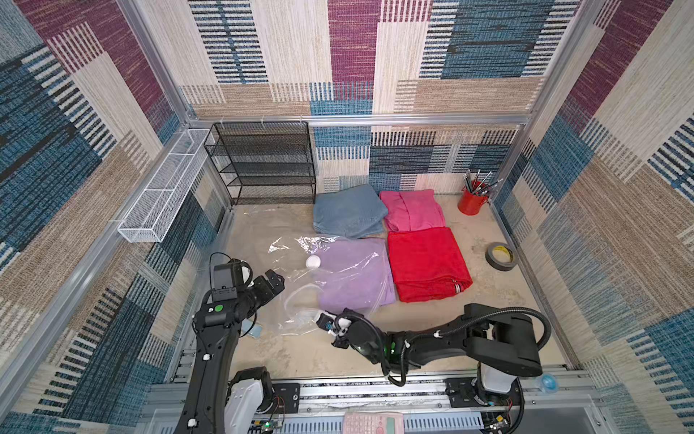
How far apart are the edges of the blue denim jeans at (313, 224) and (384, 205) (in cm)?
29.5
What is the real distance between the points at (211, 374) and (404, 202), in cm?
88.5
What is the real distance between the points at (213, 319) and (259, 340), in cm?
38.4
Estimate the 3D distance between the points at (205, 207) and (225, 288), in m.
0.61
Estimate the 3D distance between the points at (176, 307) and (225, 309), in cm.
49.4
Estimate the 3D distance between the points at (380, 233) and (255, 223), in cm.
52.0
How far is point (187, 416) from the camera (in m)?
0.41
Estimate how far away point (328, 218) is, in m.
1.09
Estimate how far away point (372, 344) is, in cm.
60.1
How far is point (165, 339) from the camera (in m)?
0.83
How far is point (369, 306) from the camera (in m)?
0.85
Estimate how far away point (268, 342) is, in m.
0.85
